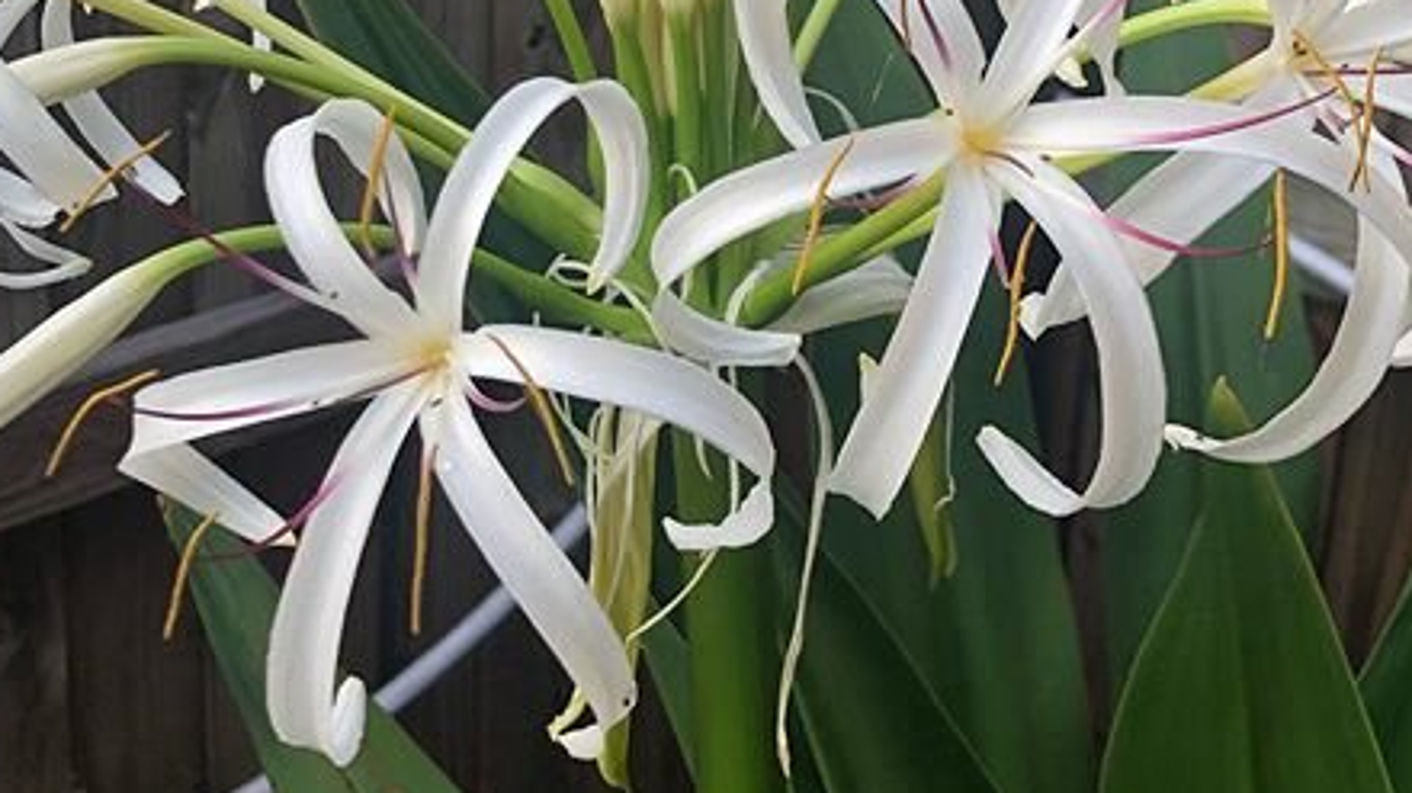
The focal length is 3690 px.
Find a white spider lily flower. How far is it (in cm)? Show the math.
Location: (993, 178)
Edge pixels: (742, 43), (1352, 390)
Size in the image = sqrt((1352 - 742)**2 + (390 - 43)**2) = 702 px
Physical size ~ 13.4 cm
Distance from the camera = focal length * physical size / size in the image = 3690 * 13.4 / 702 = 70.4 cm
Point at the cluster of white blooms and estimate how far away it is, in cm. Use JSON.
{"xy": [675, 130], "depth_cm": 78.9}
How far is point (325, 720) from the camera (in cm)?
70.9
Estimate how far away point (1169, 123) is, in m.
0.71
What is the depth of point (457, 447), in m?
0.69
